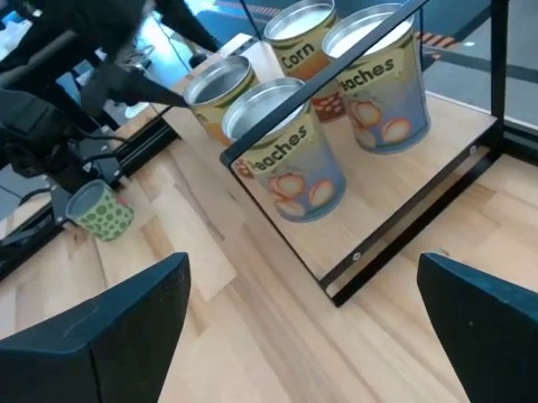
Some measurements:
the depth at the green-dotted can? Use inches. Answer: 18.2
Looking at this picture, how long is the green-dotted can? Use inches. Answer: 3.2
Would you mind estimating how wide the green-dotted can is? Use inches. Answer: 2.3
